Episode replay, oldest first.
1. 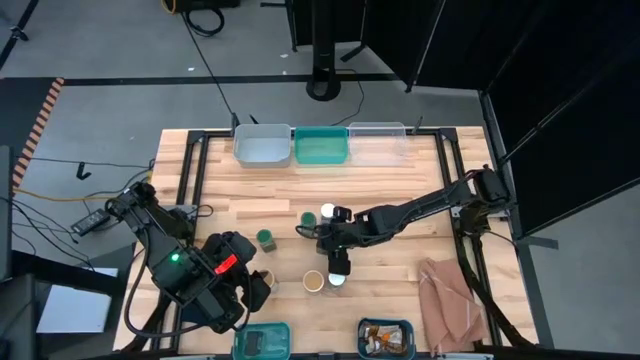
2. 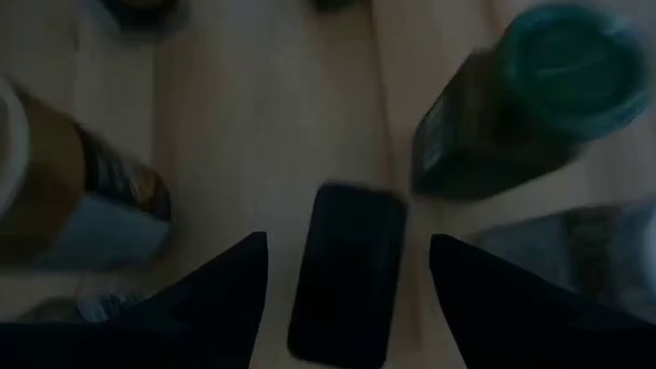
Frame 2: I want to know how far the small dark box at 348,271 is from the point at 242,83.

0.148 m

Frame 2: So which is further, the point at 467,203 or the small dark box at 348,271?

the point at 467,203

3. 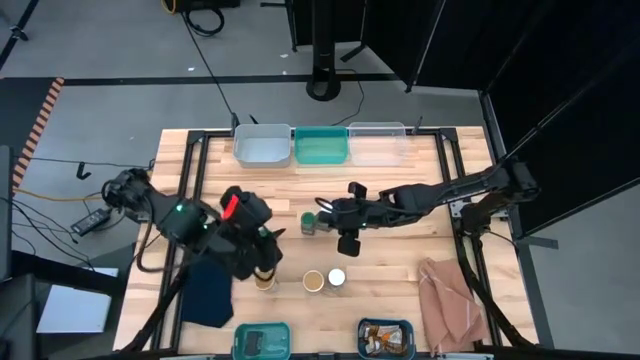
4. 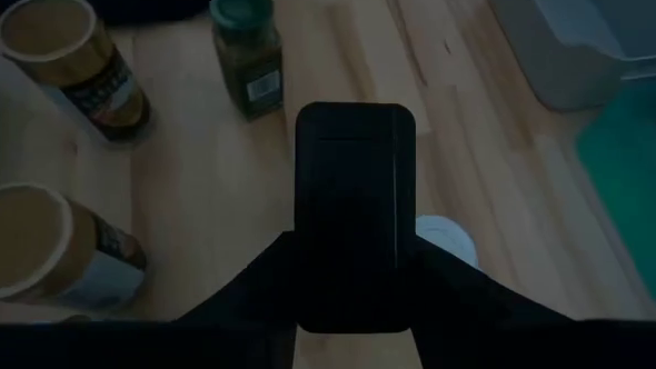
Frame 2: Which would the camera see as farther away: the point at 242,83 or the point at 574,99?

the point at 242,83

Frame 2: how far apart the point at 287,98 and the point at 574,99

0.149 m

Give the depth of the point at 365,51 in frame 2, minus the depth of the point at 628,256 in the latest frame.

-0.088 m

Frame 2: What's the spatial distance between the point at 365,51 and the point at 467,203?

0.111 m

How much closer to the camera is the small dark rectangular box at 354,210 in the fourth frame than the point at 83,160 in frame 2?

0.025 m

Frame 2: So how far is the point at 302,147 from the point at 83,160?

0.117 m

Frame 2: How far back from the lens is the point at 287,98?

0.216 m

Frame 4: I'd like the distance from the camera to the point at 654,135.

0.364 m

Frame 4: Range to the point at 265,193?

0.308 m

